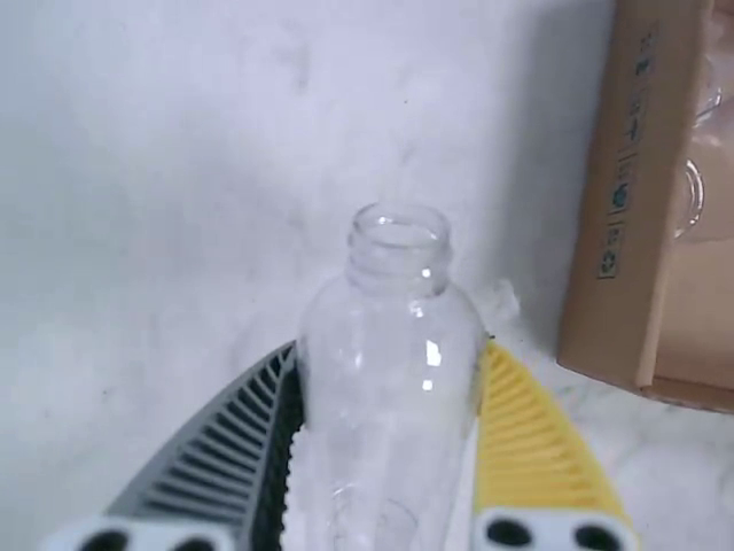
How far from the camera would you say the point at (x=478, y=114) is?
It's about 7.8 inches away.
What is the distance between the camera and the point at (x=500, y=293)?
Roughly 7.6 inches.
Distance of the point at (x=461, y=133) from the lens?
The depth is 7.8 inches.
the depth at the point at (x=653, y=185)?
I'd estimate 6.0 inches.
How far from the camera would you say the point at (x=31, y=209) is?
7.3 inches.
I need the actual distance from the point at (x=31, y=209) to the point at (x=500, y=293), not the on-screen one.
The distance is about 6.8 inches.
How far away from the viewer does the point at (x=104, y=332) sit?
The camera is 7.3 inches from the point at (x=104, y=332).
So how far away from us is the point at (x=515, y=41) in this picture?
Estimated at 7.9 inches.
